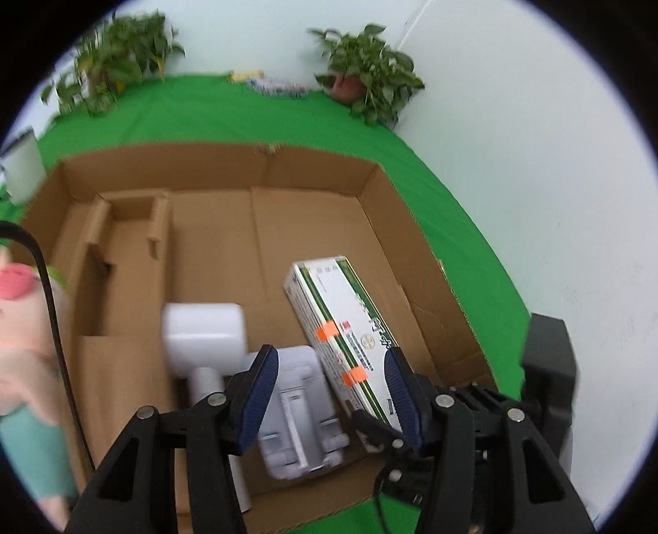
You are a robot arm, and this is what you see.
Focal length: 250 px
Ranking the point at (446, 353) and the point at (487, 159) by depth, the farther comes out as the point at (487, 159).
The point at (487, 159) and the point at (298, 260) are 0.601 m apart.
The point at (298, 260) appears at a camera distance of 0.274 m.
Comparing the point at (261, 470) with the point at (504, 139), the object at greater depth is the point at (504, 139).
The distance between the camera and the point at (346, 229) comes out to 0.331 m.
